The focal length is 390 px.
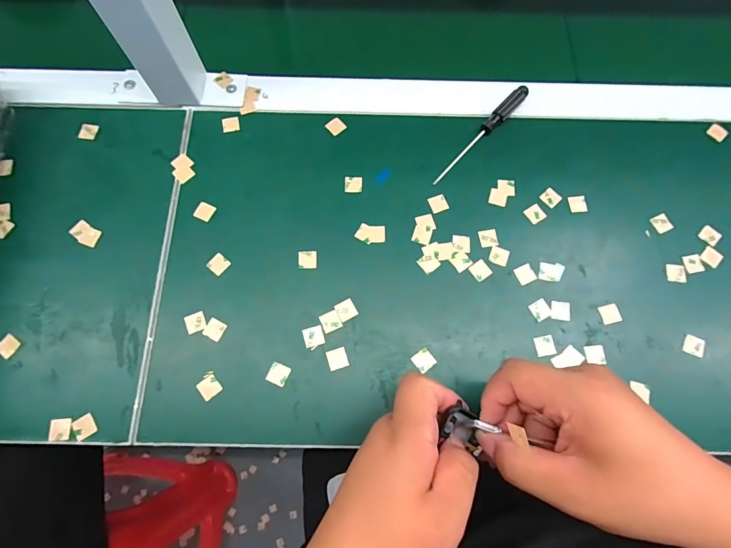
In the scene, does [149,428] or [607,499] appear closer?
[607,499]

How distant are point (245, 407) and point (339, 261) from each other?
0.14m

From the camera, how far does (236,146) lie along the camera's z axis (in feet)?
1.20

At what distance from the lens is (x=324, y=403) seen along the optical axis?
11.84 inches

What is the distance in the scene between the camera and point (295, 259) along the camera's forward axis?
33.2 centimetres

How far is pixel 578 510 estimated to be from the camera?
20.6 cm

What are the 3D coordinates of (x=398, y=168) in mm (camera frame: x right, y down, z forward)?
(31, -97, 357)

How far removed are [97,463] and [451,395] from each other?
560 millimetres

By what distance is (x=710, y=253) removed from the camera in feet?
1.11

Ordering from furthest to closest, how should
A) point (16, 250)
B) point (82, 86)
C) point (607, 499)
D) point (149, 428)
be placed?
point (82, 86) > point (16, 250) > point (149, 428) > point (607, 499)

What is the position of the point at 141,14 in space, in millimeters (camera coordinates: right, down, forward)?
(-164, -190, 283)

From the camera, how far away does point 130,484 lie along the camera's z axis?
934mm

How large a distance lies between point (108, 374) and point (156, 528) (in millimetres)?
546

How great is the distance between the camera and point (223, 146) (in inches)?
14.31

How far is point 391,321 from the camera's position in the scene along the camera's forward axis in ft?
1.04

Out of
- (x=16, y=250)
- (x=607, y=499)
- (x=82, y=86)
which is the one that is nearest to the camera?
(x=607, y=499)

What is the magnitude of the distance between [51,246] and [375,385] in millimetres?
302

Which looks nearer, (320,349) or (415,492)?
(415,492)

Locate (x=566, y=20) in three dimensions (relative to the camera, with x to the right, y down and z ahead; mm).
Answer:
(217, -275, 418)

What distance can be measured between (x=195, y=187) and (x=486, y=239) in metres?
0.27

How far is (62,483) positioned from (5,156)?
396mm

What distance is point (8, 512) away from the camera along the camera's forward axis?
0.42 m
